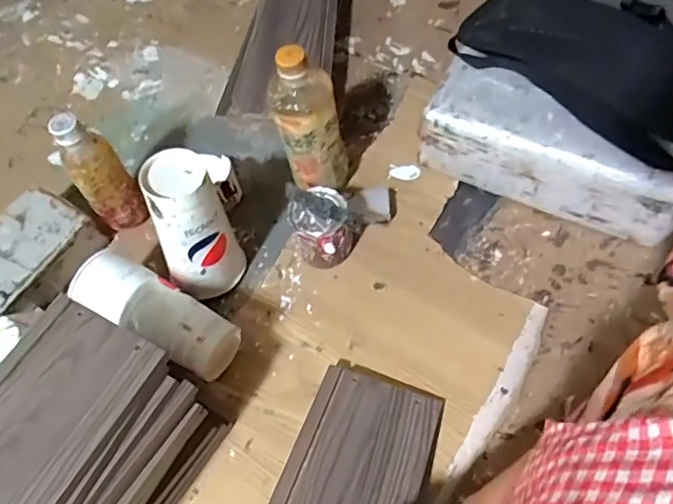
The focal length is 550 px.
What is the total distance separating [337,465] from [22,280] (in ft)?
1.307

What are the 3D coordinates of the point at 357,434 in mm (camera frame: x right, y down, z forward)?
(19, 167, 503)

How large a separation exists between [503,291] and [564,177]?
13.9cm

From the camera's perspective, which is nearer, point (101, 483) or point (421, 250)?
point (101, 483)

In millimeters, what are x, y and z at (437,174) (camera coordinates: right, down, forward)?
(129, -99, 703)

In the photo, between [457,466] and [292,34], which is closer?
[457,466]

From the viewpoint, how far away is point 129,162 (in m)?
0.764

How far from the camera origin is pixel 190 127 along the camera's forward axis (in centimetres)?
79.1

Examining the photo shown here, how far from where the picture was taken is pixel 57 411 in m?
0.407

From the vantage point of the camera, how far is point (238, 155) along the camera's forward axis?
0.759 metres

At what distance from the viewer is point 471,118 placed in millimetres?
610

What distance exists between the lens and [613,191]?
0.570 m

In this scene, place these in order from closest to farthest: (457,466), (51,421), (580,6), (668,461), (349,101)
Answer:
1. (668,461)
2. (51,421)
3. (457,466)
4. (580,6)
5. (349,101)

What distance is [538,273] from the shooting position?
61.3 centimetres

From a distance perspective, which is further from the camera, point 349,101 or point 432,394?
point 349,101

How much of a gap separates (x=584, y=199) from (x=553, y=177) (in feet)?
0.137

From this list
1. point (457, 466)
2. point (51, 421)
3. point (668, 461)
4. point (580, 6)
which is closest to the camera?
point (668, 461)

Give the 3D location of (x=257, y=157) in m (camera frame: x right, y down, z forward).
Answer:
(-0.108, -0.128, 0.748)

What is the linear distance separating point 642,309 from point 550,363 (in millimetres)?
120

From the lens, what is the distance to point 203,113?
0.809m

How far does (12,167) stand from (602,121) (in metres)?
0.766

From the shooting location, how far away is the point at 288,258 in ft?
2.162

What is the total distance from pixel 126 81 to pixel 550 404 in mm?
734
